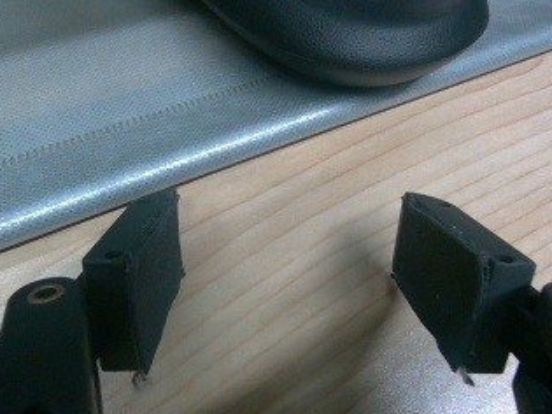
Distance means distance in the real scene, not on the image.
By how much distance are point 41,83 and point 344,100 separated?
0.343 ft

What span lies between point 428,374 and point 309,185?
62 mm

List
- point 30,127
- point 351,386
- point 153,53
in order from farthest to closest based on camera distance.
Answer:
point 153,53 → point 30,127 → point 351,386

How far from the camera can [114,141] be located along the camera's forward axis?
11.7cm

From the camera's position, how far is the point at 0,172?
10.7cm

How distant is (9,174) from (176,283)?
61mm

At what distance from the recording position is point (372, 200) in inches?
4.82

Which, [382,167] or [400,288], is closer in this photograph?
[400,288]

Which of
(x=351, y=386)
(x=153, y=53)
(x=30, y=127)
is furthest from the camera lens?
(x=153, y=53)

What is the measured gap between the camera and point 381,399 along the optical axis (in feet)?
0.31

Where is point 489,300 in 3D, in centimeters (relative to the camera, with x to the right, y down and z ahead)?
(3.5, 1.5, 6.4)

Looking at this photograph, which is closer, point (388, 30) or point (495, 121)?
point (388, 30)

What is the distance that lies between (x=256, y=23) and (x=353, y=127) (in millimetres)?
48

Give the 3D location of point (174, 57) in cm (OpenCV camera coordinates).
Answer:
(-3.8, -5.5, 13.9)

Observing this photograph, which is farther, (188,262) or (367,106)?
(367,106)

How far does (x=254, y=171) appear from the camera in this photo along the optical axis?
12.3cm

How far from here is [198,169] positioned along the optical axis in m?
0.12

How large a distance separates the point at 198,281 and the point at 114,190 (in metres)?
0.04

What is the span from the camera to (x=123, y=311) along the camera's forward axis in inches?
2.54

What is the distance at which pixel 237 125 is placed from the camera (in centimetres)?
12.3

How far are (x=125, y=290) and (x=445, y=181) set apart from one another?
0.11 meters

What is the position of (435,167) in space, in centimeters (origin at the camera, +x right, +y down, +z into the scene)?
(5.4, -1.3, 13.2)

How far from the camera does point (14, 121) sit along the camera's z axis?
0.12 m
